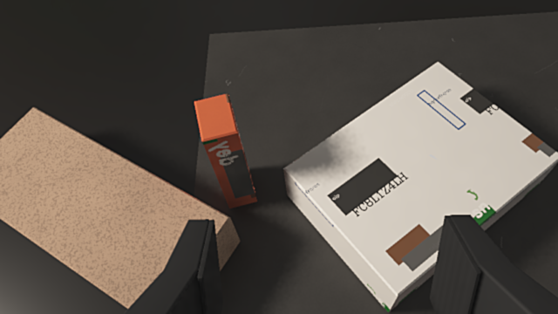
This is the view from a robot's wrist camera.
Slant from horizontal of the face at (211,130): 0°
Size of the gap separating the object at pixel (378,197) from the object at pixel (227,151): 18 millimetres
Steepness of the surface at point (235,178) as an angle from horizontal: 90°
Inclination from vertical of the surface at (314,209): 1°
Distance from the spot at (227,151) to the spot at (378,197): 78 millimetres
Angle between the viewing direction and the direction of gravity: 31°
